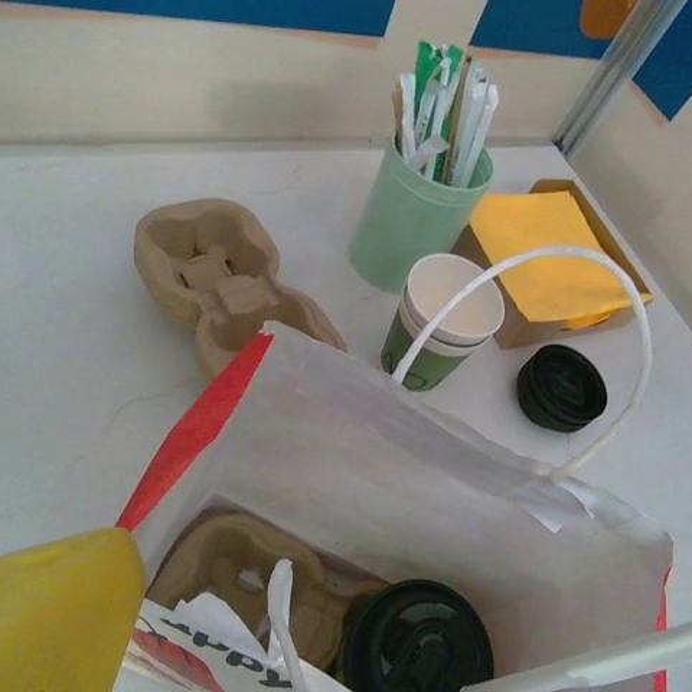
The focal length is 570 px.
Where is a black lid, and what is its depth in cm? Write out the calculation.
Location: (418, 637)
Opposite edges: (346, 635), (486, 635)
Span in pixels = 486 - 346 = 140 px
Actual span ≈ 8.3 cm
Distance from the camera = focal length × actual span / span in pixels = 570 × 8.3 / 140 = 33.8 cm
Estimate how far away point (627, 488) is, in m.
0.59
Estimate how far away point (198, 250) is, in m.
0.51
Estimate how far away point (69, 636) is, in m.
0.08
